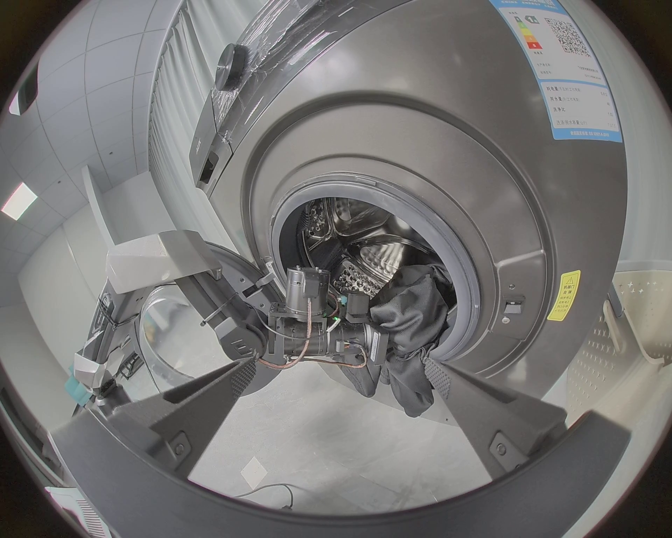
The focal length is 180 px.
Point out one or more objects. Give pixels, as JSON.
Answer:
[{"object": "garment", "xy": [412, 316]}, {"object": "basket", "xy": [630, 337]}]

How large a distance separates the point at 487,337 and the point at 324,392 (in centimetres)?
63.7

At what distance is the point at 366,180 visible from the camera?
147 mm

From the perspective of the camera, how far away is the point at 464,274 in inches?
5.58

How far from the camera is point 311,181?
18.1cm

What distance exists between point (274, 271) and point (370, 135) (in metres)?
0.304

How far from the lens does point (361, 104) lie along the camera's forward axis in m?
0.107

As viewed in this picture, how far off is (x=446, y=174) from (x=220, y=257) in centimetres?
37.2

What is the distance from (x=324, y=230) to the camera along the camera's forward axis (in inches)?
23.21

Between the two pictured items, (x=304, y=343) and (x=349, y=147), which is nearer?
(x=349, y=147)

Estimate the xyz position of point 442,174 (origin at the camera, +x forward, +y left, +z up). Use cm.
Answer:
(11.1, -7.8, 6.9)

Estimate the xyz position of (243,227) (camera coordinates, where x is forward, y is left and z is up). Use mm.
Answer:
(321, 177, 81)

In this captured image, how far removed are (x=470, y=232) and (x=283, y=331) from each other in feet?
0.713

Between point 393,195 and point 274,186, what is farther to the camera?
point 274,186

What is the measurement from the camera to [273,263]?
1.101ft

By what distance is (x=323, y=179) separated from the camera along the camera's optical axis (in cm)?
17.1

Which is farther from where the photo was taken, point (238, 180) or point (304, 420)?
point (304, 420)

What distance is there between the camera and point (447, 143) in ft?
0.311
